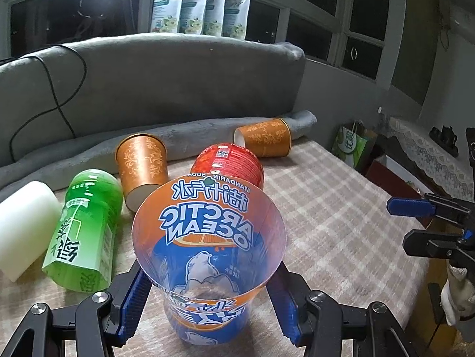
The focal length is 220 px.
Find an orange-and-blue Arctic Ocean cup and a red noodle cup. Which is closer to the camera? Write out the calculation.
Orange-and-blue Arctic Ocean cup: pixel (210, 236), depth: about 12.2 cm
Red noodle cup: pixel (228, 159), depth: about 21.3 cm
Comparison: 12.2 < 21.3
Closer: orange-and-blue Arctic Ocean cup
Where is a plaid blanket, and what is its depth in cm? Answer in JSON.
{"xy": [344, 241], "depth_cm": 24.8}
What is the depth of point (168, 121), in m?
0.358
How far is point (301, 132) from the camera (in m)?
0.442
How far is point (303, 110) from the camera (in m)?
0.511
